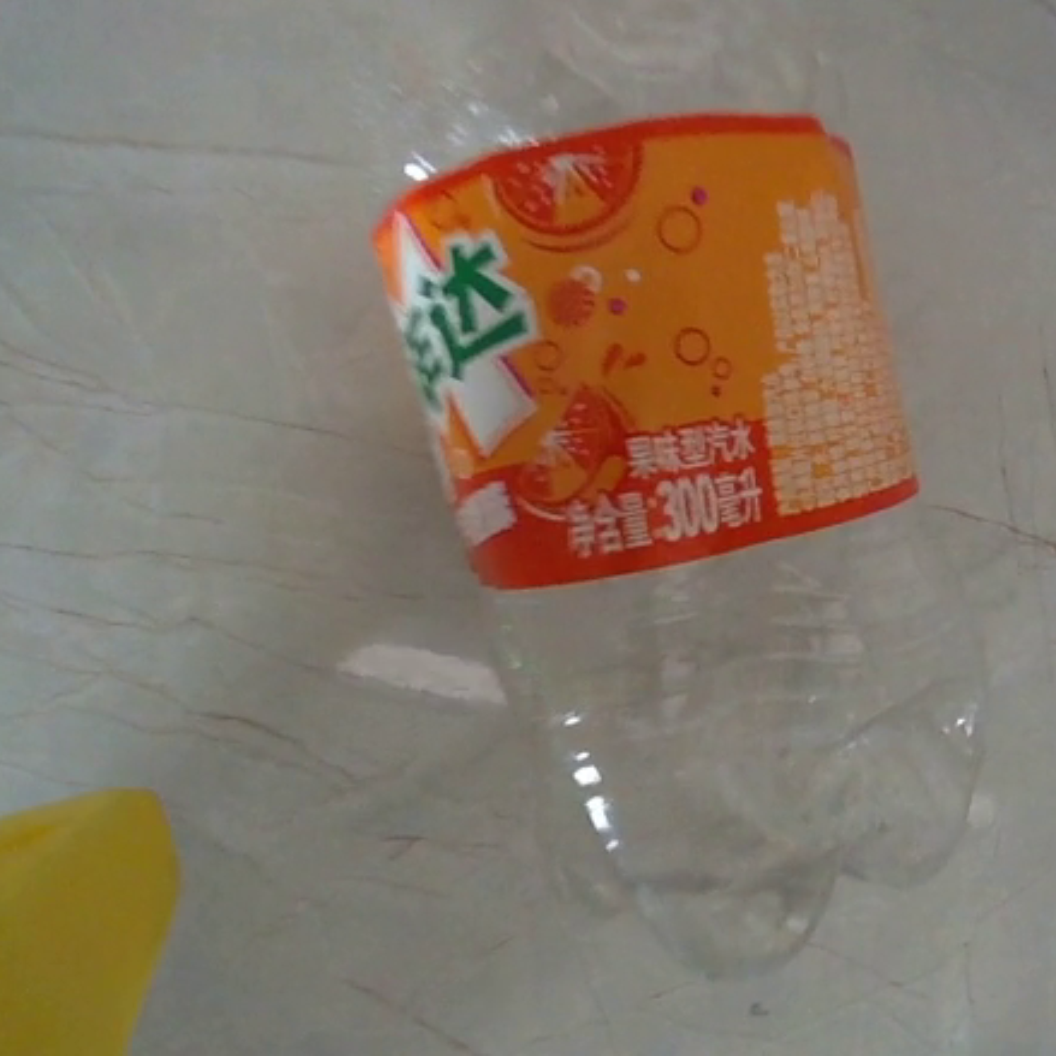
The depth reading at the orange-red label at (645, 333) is 8.6 cm.
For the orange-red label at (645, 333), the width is 4.8 cm.
